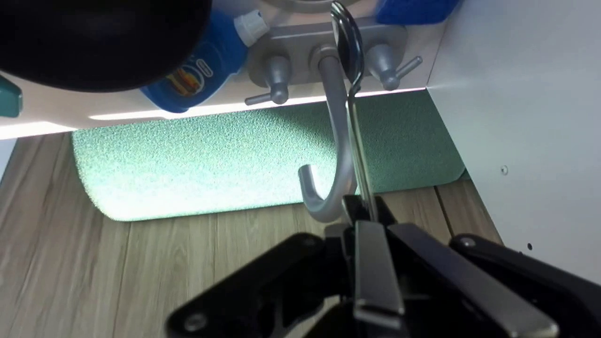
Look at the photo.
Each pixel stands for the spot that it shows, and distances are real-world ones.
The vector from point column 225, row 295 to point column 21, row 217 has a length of ninety-five centimetres.
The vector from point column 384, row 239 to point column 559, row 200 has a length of twenty-one centimetres.
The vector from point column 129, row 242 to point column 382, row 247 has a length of seventy-six centimetres.
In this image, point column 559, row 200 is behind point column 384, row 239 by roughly fourteen centimetres.
